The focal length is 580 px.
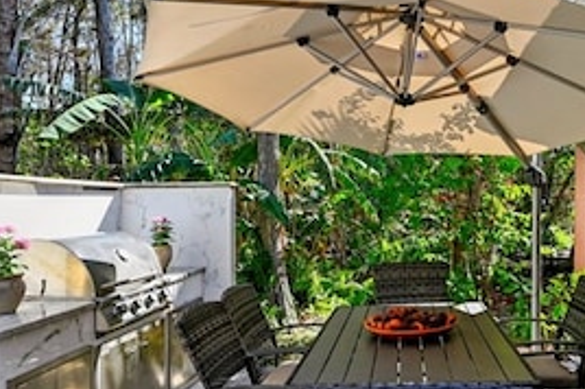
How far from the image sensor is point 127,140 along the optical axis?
24.0ft

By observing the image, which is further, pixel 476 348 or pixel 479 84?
pixel 479 84

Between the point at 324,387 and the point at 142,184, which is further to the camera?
the point at 142,184

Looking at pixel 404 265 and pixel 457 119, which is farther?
pixel 404 265

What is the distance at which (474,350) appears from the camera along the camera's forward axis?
2.70 meters

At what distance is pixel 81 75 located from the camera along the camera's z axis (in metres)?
21.9

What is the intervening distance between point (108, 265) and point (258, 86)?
1.47 m

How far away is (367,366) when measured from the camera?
2.58 meters

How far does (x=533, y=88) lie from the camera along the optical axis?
3.30 m

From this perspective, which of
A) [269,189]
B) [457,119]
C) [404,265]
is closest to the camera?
[457,119]

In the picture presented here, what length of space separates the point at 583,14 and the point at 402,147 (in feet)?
6.97

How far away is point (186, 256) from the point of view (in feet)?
17.9

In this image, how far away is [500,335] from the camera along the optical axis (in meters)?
2.96

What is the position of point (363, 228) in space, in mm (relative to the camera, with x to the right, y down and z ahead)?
(985, 456, 7598)

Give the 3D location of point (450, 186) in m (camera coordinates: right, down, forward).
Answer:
(2.02, -0.09, 7.08)

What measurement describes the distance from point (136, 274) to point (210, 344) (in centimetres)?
143

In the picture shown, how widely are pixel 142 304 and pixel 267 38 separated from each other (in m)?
2.09

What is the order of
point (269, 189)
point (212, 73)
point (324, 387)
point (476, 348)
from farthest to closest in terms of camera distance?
point (269, 189) → point (212, 73) → point (476, 348) → point (324, 387)

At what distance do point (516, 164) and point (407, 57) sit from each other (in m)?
4.43

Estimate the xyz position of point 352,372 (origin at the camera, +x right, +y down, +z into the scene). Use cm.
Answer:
(28, 78, 248)

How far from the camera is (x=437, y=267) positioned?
477 cm

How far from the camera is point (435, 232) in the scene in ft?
24.0

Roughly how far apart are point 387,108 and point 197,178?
347cm
